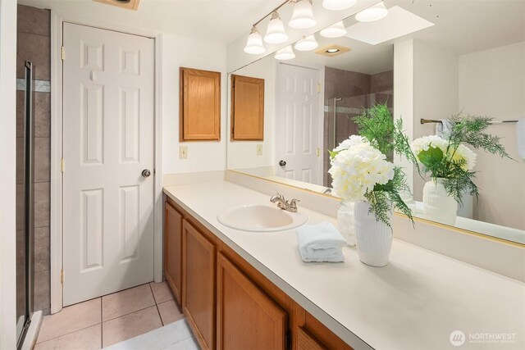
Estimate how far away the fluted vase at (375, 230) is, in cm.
88.8
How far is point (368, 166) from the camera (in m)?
0.850
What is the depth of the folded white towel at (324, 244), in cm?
91.9
